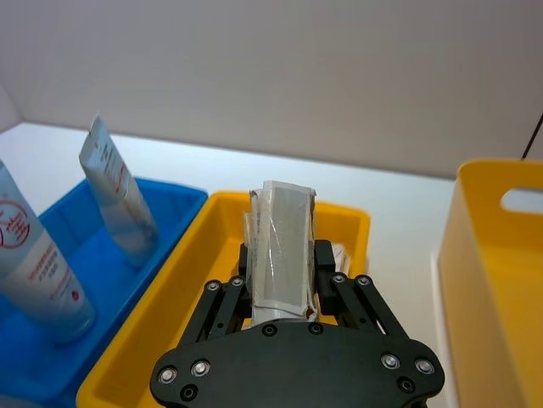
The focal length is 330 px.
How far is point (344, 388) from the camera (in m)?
0.100
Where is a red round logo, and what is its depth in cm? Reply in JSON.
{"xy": [13, 224], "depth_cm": 25.0}
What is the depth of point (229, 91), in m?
0.494
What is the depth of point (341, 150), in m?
0.497
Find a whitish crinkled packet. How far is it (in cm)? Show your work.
Pixel: (284, 217)
Opposite edges: (248, 253), (313, 252)
Apparent size = √((313 - 248)² + (253 - 252)²) = 65 px
True size ≈ 2.9 cm
Depth = focal length × true size / apparent size = 330 × 2.9 / 65 = 14.7 cm
